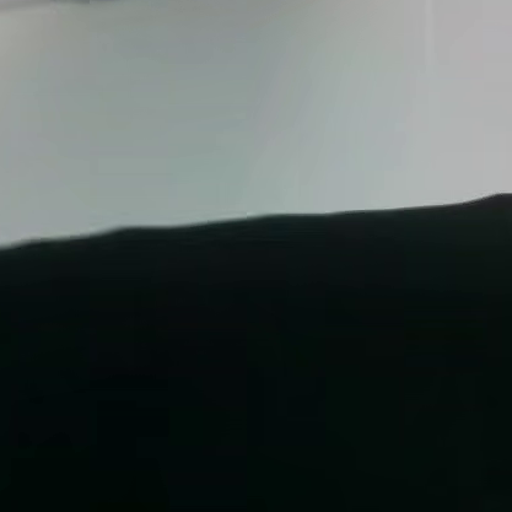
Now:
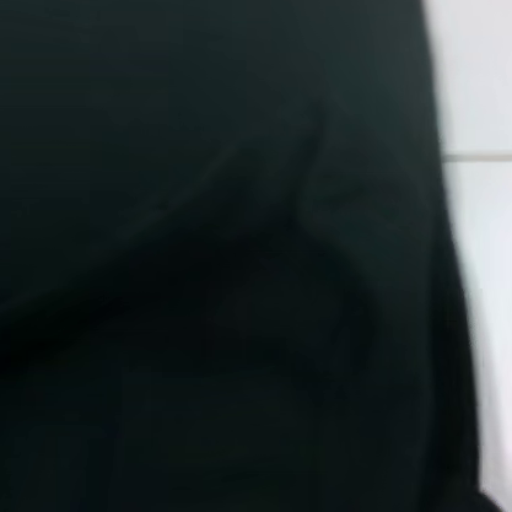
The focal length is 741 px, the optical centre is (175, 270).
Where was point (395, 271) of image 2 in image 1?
out of view
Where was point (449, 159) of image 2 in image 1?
out of view
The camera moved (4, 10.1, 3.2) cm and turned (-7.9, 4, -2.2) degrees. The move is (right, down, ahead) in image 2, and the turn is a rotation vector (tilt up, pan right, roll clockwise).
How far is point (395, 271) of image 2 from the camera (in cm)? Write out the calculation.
In image 1: out of view, so can't triangulate
Estimated depth ≈ 23.7 cm
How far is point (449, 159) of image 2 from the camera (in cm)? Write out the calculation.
In image 1: out of view, so can't triangulate
Estimated depth ≈ 28.1 cm
